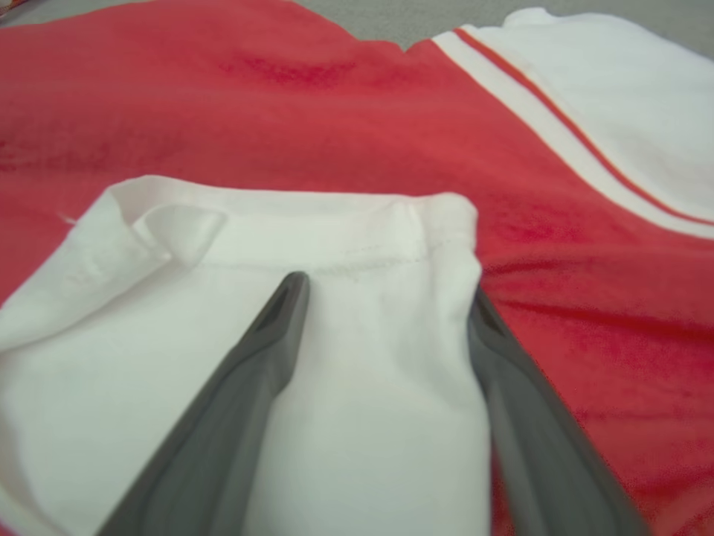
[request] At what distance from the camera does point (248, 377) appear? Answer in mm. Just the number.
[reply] 78
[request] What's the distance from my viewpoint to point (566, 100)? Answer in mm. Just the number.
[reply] 170
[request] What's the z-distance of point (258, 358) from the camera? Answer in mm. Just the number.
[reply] 85
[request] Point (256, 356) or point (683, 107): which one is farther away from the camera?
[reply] point (683, 107)
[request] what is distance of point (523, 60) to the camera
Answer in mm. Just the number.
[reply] 182
